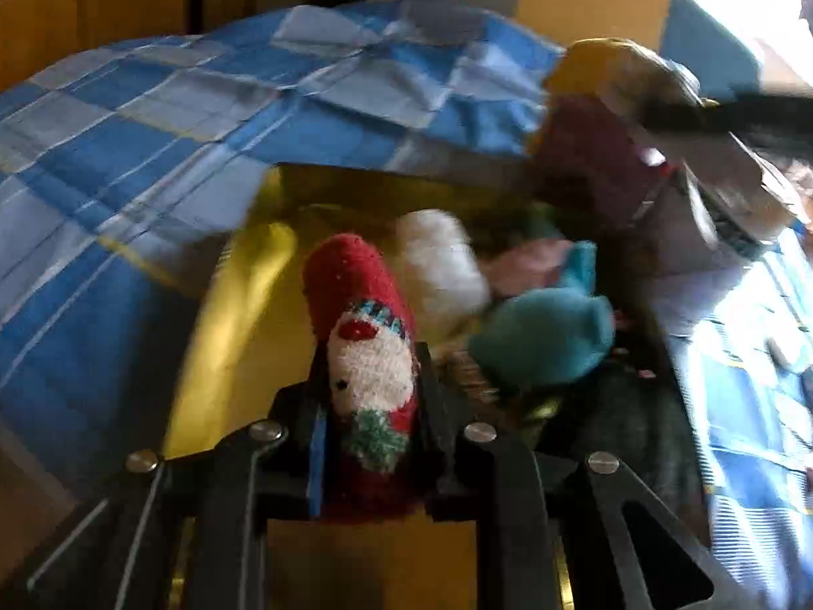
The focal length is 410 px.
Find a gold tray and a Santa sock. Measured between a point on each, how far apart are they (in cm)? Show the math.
Gold tray: pixel (400, 579), depth ≈ 14.7 cm
Santa sock: pixel (360, 314), depth ≈ 10.4 cm
Difference in the image plane ≈ 14.5 cm
Depth difference = 14.7 − 10.4 = 4.3 cm
Distance = √(difference in the image plane² + depth difference²) = √(14.5² + 4.3²) = 15.1 cm
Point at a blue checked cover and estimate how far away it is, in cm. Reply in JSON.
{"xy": [114, 171], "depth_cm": 32.5}
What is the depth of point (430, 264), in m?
0.226
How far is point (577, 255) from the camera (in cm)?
22.4
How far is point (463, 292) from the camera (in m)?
0.227
